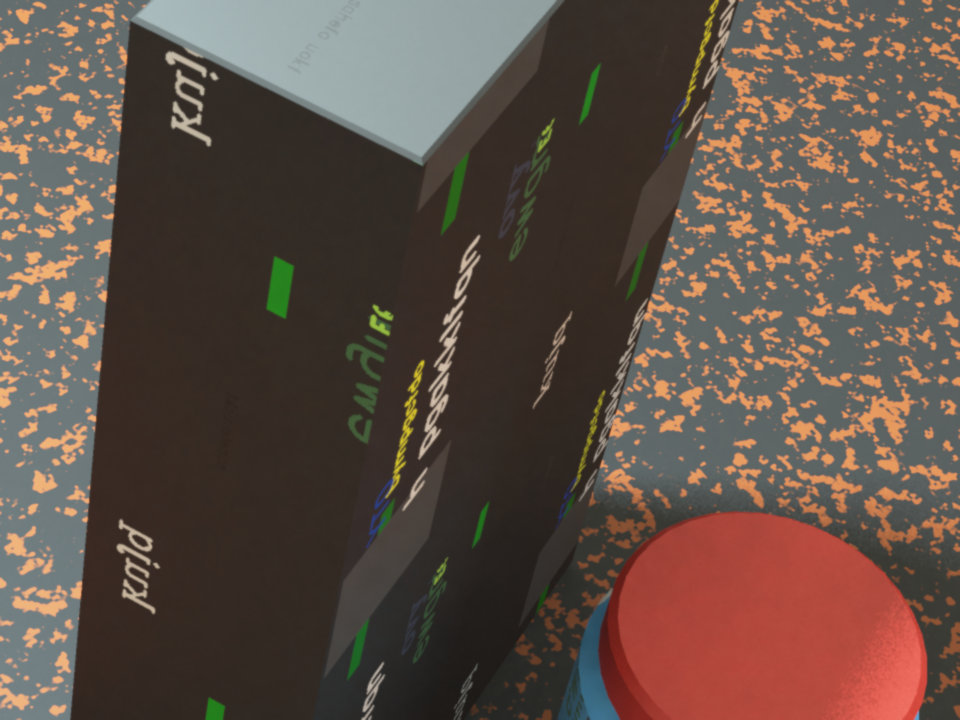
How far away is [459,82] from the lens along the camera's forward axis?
0.471 m

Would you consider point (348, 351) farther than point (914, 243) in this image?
No

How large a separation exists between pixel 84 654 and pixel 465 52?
19.0cm

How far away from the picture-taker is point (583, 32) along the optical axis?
513mm

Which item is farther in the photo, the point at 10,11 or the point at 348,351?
the point at 10,11

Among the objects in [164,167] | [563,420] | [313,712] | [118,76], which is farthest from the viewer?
[118,76]

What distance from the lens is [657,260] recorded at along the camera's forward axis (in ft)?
2.257

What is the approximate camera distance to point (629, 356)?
2.345 ft

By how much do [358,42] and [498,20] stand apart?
0.086ft

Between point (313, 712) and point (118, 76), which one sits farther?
point (118, 76)

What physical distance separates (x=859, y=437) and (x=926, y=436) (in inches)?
0.84

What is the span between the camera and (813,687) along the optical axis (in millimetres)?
618

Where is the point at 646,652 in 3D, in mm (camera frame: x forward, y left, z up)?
(617, -37, -65)

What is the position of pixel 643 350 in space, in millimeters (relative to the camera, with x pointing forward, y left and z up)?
(843, -49, 3)

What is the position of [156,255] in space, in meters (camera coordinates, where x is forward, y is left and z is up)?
(0.505, 0.059, 0.019)

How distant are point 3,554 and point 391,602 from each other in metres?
0.197

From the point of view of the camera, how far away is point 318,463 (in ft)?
1.706

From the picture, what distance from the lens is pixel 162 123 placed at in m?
0.481

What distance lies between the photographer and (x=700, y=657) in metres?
0.618

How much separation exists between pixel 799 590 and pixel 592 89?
5.92 inches

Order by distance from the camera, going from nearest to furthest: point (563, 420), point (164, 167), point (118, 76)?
point (164, 167), point (563, 420), point (118, 76)

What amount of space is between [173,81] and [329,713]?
6.59 inches

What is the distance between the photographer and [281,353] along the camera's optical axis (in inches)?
19.88
